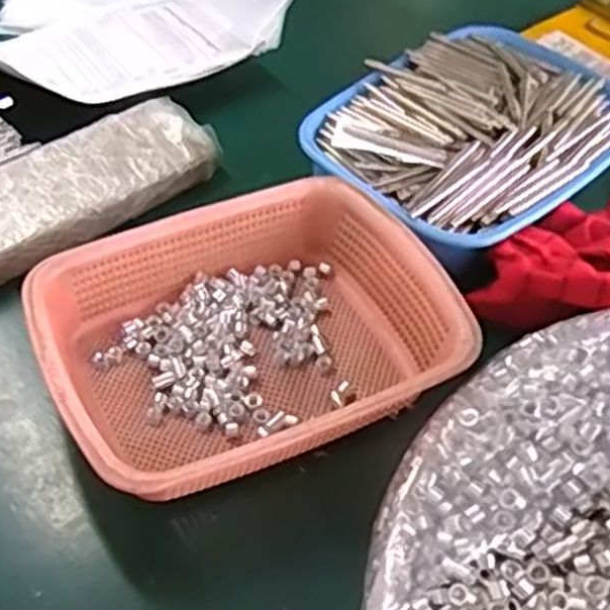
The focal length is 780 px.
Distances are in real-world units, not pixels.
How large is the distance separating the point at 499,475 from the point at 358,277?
0.783 ft

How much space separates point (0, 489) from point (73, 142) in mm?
343

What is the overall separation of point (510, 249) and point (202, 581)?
0.341 m

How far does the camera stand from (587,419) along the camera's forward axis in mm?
498

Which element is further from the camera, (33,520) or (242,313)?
(242,313)

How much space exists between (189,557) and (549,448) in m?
0.239

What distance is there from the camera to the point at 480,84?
745mm

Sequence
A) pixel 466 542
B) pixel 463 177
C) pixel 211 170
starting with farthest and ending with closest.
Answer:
pixel 211 170
pixel 463 177
pixel 466 542

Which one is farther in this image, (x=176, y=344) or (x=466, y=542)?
(x=176, y=344)

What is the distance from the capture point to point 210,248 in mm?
644

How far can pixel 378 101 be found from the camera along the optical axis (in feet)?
2.410

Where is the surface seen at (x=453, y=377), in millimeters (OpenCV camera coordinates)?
(99, 50, 555)

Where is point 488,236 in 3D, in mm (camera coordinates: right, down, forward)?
(139, -52, 646)

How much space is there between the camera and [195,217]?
62.3 cm

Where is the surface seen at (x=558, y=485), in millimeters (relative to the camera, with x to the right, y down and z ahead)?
(145, 106, 480)

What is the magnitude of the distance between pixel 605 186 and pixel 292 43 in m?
0.375

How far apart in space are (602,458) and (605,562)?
59 mm

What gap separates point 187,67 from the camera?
2.634 feet

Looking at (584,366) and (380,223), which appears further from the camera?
(380,223)

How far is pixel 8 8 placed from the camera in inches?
35.93

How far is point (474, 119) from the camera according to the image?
70.9cm

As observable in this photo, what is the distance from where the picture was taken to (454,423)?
524 mm

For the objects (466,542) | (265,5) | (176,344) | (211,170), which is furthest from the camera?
(265,5)
